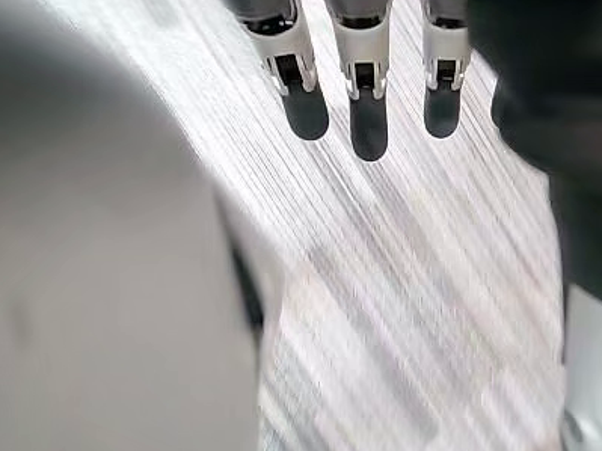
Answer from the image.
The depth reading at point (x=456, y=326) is 0.606 m.
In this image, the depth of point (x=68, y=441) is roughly 0.229 m.
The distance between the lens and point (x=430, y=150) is 0.629 m.
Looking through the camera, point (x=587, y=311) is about 0.064 m away.
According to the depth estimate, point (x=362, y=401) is 0.571 m from the camera.
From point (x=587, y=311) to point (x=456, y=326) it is 0.582 m.
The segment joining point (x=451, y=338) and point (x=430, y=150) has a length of 0.267 m.
